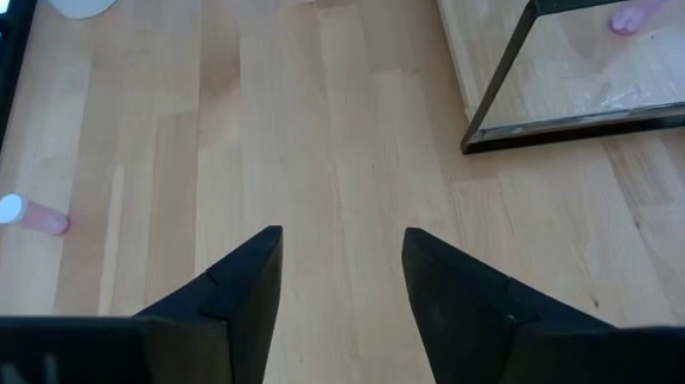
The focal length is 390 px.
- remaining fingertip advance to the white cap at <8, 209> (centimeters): 20.9
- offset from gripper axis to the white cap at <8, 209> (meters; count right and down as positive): -0.276, 0.083
